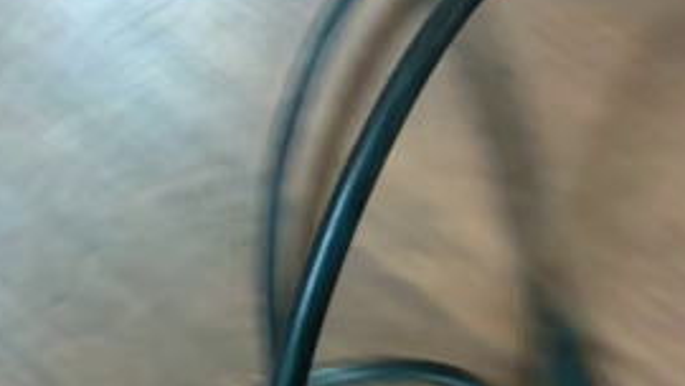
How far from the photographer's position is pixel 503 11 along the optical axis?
132 millimetres

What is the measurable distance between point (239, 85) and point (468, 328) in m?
0.054

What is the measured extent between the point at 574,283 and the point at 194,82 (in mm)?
69

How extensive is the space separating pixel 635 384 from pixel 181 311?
0.072 metres

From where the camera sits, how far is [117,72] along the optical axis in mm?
140

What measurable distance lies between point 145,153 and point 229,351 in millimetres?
36

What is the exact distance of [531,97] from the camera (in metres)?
0.130

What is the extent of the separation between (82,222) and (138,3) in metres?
0.039

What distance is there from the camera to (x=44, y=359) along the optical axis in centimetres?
14.0

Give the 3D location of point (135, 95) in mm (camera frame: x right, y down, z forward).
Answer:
(-36, -17, 139)

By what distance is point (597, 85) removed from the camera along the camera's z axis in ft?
0.424

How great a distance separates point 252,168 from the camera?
0.136m

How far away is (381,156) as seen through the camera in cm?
13.3

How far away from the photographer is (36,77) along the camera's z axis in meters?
0.142

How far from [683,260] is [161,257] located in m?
0.082

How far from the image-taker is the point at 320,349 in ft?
0.436

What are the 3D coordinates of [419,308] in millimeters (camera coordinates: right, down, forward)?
(12, 18, 131)

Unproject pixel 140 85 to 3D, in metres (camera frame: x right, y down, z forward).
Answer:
(-0.035, -0.018, 0.139)
